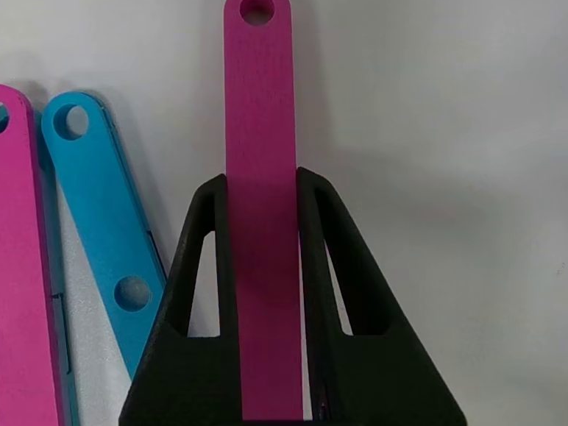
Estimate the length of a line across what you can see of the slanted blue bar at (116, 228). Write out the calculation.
True size ≈ 1.9 cm
Edges: (81, 241), (145, 219)
Size in the image = sqrt((145 - 81)^2 + (241 - 219)^2) = 68 px
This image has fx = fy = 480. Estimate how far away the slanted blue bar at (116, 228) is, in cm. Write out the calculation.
Distance = focal length * true size / size in the image = 480 * 1.9 / 68 = 13.4 cm
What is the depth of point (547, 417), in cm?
12.8
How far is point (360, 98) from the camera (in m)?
0.132
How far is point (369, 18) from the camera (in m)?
0.131
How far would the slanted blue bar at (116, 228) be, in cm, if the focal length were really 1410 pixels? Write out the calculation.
Distance = focal length * true size / size in the image = 1410 * 1.9 / 68 = 39.4 cm
